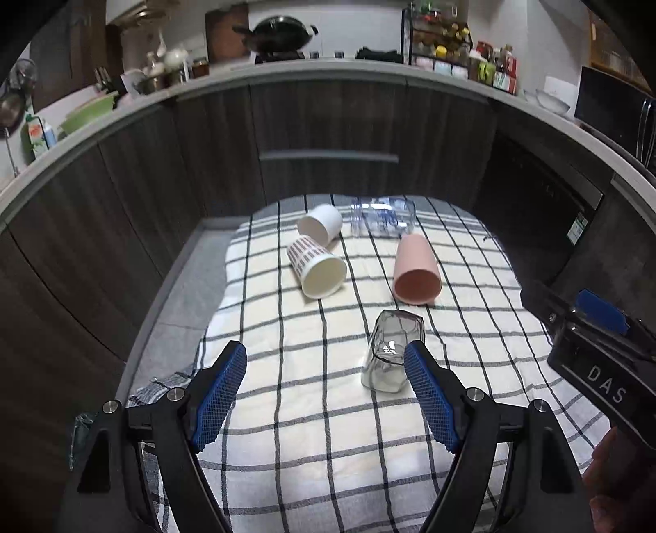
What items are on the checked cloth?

White cup, patterned paper cup, pink cup, clear glasses

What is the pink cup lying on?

A checked cloth

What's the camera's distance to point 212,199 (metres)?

about 1.137 m

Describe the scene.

Several cups and clear glasses lie on a white cloth with dark checked lines, with black gripper jaws with blue pads in front. Behind them, a curved-looking kitchen counter with dark wood cabinets holds a black wok, bottles and other kitchenware.

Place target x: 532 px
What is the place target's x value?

532 px

